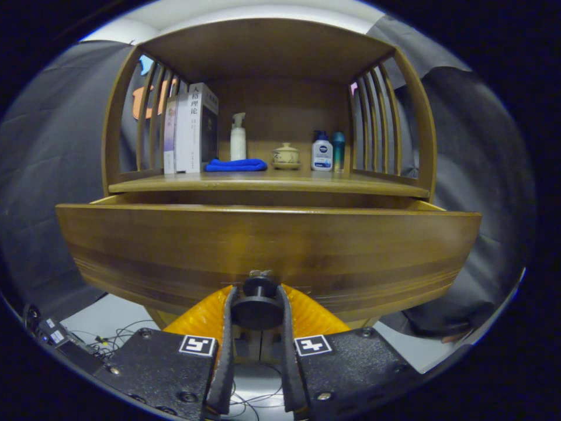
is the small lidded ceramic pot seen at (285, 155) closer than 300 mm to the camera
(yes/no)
No

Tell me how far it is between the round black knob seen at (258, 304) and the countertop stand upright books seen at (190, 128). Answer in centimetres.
Best guess: 43.6 cm.

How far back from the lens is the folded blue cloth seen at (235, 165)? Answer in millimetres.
Depth: 418 mm.

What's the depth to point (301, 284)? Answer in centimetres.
Roughly 14.6 cm.

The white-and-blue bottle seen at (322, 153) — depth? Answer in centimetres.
Approximately 52.3 cm.

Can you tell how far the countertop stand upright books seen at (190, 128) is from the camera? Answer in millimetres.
It's 366 mm away.

